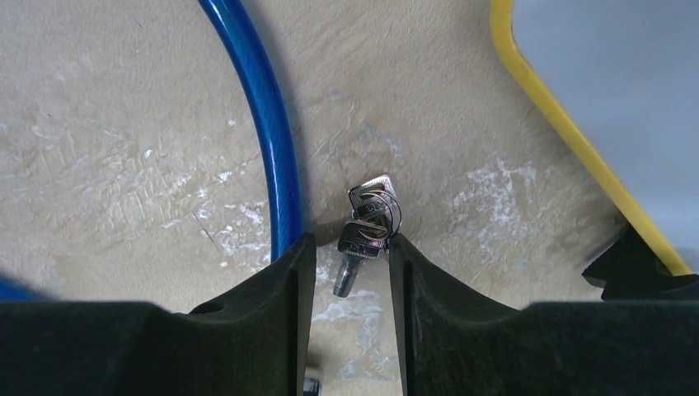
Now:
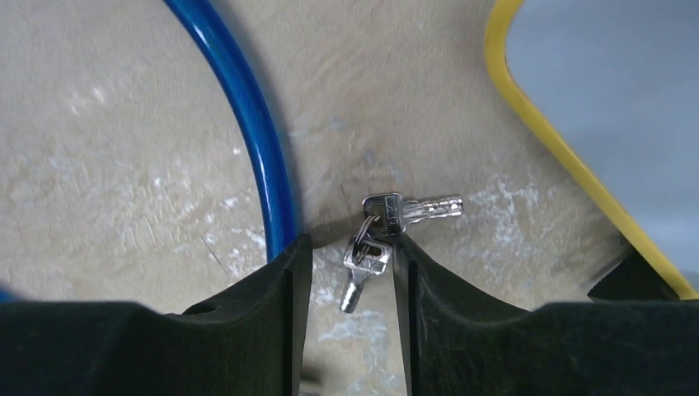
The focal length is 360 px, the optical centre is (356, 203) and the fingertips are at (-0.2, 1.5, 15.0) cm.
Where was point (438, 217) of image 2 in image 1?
[437, 194]
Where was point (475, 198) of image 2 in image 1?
[473, 175]
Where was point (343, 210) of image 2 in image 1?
[340, 185]
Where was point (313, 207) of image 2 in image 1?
[310, 182]
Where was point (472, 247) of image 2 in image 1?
[470, 225]
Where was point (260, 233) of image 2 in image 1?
[255, 210]
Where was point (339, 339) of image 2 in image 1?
[333, 320]
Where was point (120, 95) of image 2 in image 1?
[110, 60]
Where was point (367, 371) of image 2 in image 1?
[360, 353]
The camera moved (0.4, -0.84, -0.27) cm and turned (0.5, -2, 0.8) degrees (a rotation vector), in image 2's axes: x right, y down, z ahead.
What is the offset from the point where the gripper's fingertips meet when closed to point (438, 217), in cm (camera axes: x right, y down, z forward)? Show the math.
Same point in image 1: (437, 194)
Lens distortion: small
Without the rotation = (437, 194) rotated by (-0.5, 2, -0.8) degrees = (450, 196)
Parallax in y = 196 − 217 = -21 px
Pixels from centre = 196 − 203 = -7 px
Depth = (focal length × move down − pixels from centre × move ahead) ÷ parallax = (360 × (-0.84) − (-7) × (-0.27)) ÷ (-21) = (-302.4 − 1.89) ÷ (-21) = -304.29 ÷ (-21) = 14.5 cm
Right of the camera = (x − centre x) × depth ÷ focal length = (438 − 356) × 14.5 ÷ 360 = 3.3 cm
Down from the camera = (y − centre y) × depth ÷ focal length = (217 − 203) × 14.5 ÷ 360 = 0.6 cm
From the fingertips = (right, down, depth) − fingertips = (3.3, 0.6, 14.5) − (-0.2, 1.5, 15.0) = (3.5, -0.9, -0.5) cm
Between the fingers? maybe
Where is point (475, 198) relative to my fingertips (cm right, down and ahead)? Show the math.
Same point in image 1: (473, 175)
Lens distortion: small
Without the rotation = (473, 175) rotated by (-0.5, 2, -0.8) degrees = (487, 176)
Parallax in y = 176 − 198 = -22 px
Pixels from centre = 176 − 203 = -27 px
Depth = (focal length × move down − pixels from centre × move ahead) ÷ parallax = (360 × (-0.84) − (-27) × (-0.27)) ÷ (-22) = (-302.4 − 7.29) ÷ (-22) = -309.69 ÷ (-22) = 14.1 cm
Right of the camera = (x − centre x) × depth ÷ focal length = (475 − 356) × 14.1 ÷ 360 = 4.7 cm
Down from the camera = (y − centre y) × depth ÷ focal length = (198 − 203) × 14.1 ÷ 360 = -0.2 cm
From the fingertips = (right, down, depth) − fingertips = (4.7, -0.2, 14.1) − (-0.2, 1.5, 15.0) = (4.9, -1.7, -0.9) cm
Between the fingers? no
